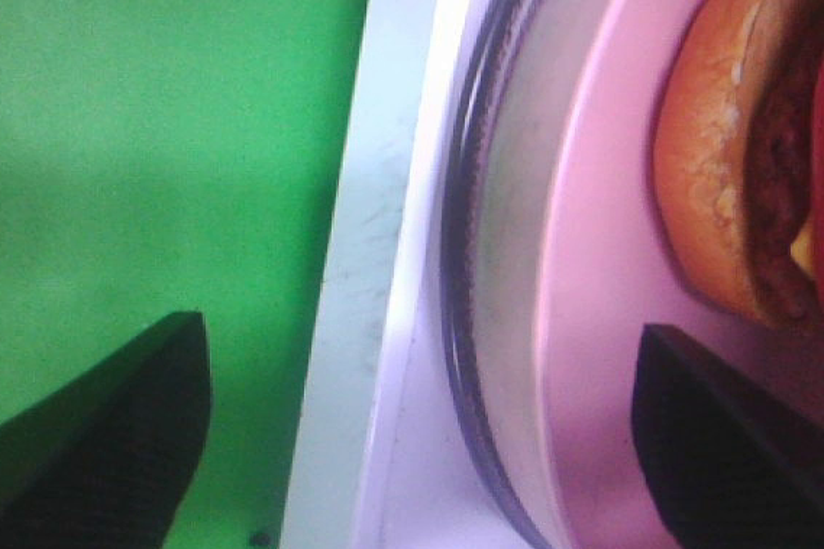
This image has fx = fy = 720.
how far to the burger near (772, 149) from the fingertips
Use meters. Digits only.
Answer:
0.103
